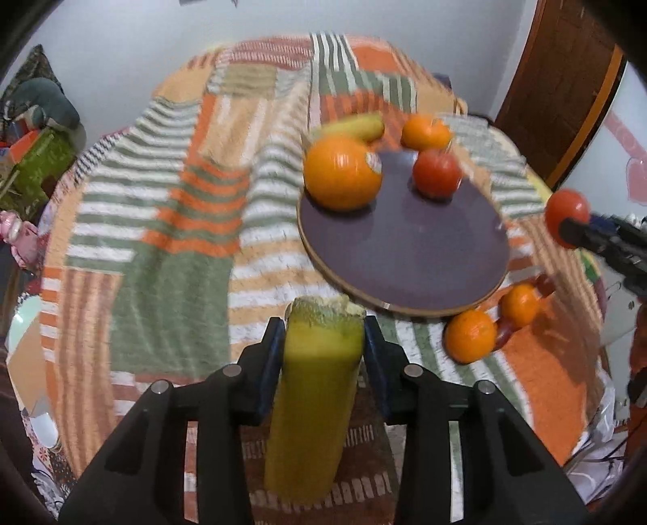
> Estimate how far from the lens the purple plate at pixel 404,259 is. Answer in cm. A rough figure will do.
about 19 centimetres
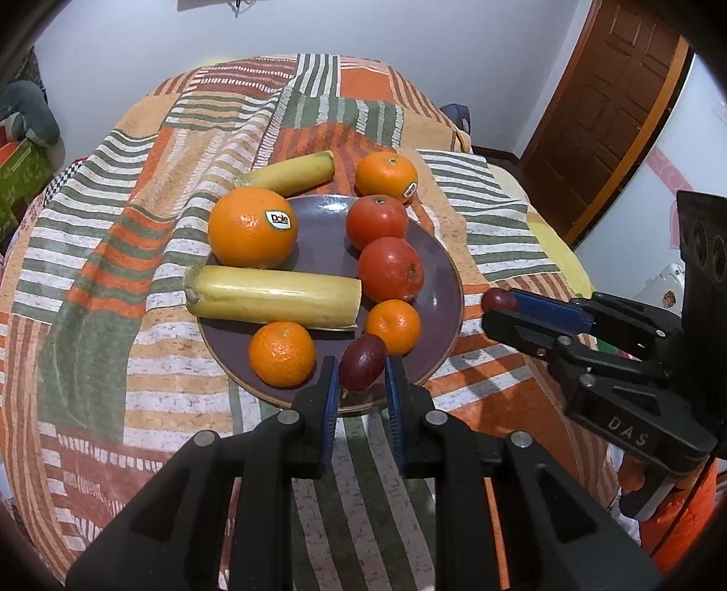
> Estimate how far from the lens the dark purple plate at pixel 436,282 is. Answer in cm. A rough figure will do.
about 21 centimetres
